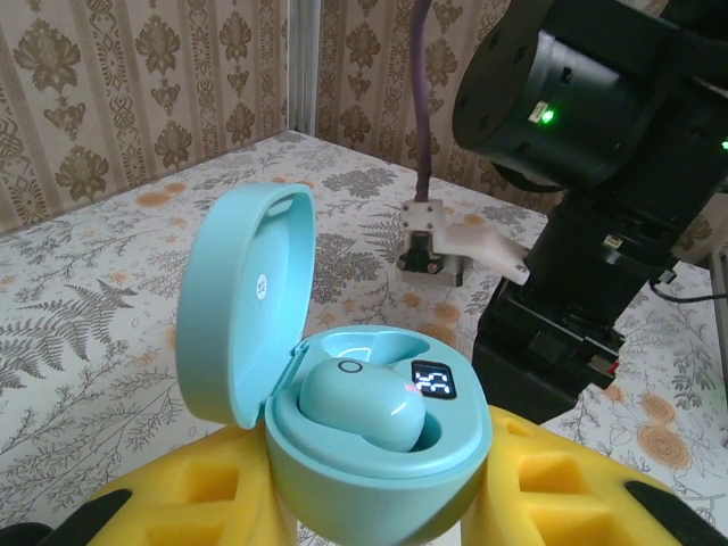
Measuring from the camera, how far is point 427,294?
1.568ft

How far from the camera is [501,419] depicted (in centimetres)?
8.0

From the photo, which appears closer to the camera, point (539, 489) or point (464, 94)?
point (539, 489)

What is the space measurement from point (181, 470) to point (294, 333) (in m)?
0.042

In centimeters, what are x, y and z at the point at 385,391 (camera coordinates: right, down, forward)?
(0.3, 1.8, 6.9)

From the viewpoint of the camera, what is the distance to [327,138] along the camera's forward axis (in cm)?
88.5

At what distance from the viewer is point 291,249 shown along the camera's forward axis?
10.3cm

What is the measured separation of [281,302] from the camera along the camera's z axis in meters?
0.103

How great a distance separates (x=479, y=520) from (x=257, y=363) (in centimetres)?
4.7

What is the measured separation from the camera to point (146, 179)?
645 millimetres

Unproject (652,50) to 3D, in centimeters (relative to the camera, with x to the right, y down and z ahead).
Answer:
(10.6, -8.3, 16.3)

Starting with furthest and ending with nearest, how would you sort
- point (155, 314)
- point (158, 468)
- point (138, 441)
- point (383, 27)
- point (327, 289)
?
point (383, 27), point (327, 289), point (155, 314), point (138, 441), point (158, 468)

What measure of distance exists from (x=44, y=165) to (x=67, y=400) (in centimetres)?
33.5

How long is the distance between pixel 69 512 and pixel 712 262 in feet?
2.492

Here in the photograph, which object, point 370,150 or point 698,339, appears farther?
point 370,150

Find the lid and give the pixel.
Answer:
[245,307]

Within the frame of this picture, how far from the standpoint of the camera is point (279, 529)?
0.226 feet

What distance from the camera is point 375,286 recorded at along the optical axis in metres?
0.479
